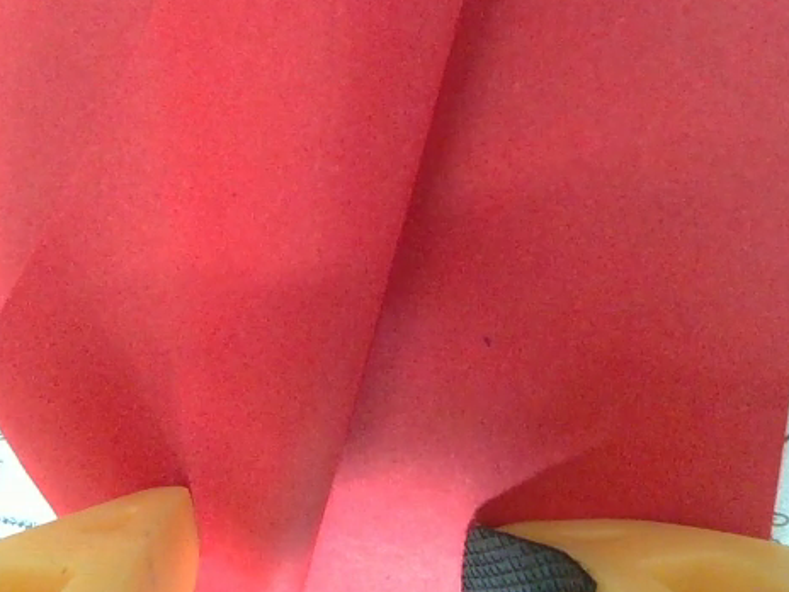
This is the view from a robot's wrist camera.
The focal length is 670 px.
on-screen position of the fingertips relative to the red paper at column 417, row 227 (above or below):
Below.
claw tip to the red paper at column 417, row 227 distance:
5 centimetres.
